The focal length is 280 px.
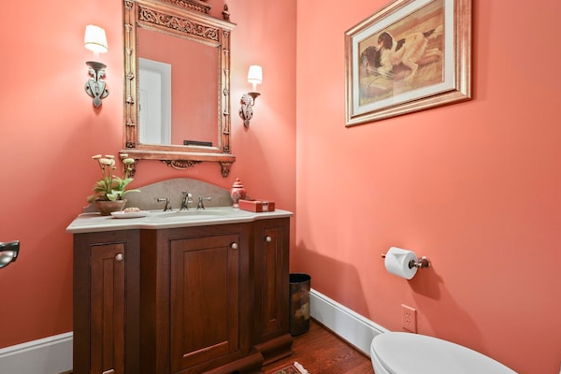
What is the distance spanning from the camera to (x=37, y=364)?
1.49 m

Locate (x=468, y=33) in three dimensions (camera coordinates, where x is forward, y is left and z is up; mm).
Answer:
(1256, -835, 683)

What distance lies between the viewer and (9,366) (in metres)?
1.43

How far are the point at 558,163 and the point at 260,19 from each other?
2.08 metres

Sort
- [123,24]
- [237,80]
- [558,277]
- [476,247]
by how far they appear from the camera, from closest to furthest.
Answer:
1. [558,277]
2. [476,247]
3. [123,24]
4. [237,80]

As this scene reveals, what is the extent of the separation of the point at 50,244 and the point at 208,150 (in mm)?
1068

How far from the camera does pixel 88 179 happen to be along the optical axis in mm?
1620

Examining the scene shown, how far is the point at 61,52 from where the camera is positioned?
1.53 m

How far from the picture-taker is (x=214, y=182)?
203cm

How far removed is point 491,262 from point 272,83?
1858mm

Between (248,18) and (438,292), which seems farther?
(248,18)

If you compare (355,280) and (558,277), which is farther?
(355,280)

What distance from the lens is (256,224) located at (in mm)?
1656

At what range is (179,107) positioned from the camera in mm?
1890

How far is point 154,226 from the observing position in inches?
51.1

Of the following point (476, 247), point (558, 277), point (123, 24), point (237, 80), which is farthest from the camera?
point (237, 80)

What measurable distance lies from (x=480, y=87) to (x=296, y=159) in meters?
1.43

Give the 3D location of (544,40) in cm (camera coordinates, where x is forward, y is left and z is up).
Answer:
(106, -98, 55)

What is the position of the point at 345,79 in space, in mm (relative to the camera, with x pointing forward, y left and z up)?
(1921, -444, 740)

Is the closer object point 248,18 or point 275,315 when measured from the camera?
point 275,315

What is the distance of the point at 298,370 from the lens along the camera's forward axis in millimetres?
1630

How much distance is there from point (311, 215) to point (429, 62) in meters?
1.32

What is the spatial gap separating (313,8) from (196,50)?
3.35 feet
